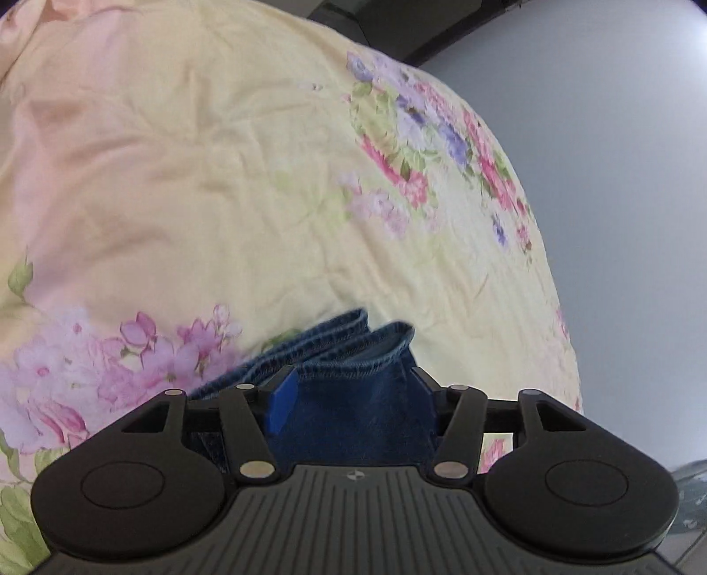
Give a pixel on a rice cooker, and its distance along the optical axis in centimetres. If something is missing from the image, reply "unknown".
unknown
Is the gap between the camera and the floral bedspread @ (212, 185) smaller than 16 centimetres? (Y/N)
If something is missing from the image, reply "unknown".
N
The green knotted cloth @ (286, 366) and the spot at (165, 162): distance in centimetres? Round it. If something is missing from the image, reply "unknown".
unknown
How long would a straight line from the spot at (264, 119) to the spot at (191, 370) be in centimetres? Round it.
21
